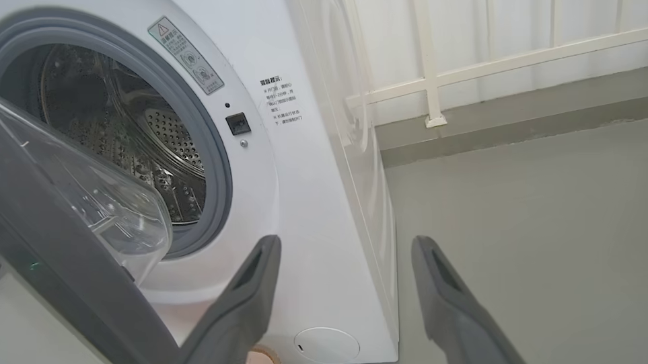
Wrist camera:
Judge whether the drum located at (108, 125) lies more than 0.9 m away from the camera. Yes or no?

No

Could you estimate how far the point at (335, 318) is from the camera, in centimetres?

The depth is 45.6 cm.

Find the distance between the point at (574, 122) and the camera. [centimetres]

It's roughly 94.0 cm from the lens.

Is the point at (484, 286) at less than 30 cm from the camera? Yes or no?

No

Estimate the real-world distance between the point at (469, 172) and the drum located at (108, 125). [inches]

Just about 35.5 in.

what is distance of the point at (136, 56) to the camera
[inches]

That's 13.1 in.

